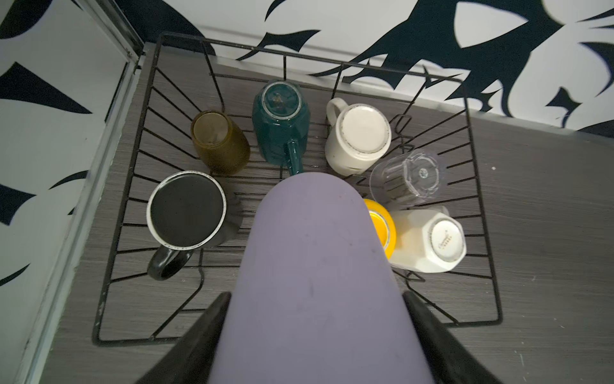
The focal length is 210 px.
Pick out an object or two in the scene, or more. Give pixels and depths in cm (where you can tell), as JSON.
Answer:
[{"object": "dark-green mug", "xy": [280, 130], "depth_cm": 25.5}, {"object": "lilac tumbler", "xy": [312, 252], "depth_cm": 7.9}, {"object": "amber glass", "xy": [221, 143]}, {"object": "black mug", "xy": [186, 209], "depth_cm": 22.9}]

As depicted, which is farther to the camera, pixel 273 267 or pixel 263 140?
pixel 263 140

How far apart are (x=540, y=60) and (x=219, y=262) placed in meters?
0.653

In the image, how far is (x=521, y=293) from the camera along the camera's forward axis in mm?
407

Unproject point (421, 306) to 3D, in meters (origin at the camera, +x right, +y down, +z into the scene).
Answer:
(0.041, 0.044, 0.082)

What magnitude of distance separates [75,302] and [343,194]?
408 millimetres

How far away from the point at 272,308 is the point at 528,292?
57.1 centimetres

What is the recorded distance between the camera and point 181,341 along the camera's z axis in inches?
2.59

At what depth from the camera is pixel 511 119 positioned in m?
0.537

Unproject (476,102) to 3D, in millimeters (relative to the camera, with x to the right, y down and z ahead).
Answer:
(387, -182, 505)

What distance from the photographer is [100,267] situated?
0.304 meters

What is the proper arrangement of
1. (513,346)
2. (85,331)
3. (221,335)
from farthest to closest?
(513,346) > (85,331) > (221,335)

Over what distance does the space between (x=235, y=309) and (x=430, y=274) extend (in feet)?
1.343

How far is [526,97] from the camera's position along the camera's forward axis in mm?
478

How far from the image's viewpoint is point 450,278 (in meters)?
0.389

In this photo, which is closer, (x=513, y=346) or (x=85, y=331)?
(x=85, y=331)

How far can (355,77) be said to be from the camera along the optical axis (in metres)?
0.453

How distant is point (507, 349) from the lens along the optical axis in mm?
377
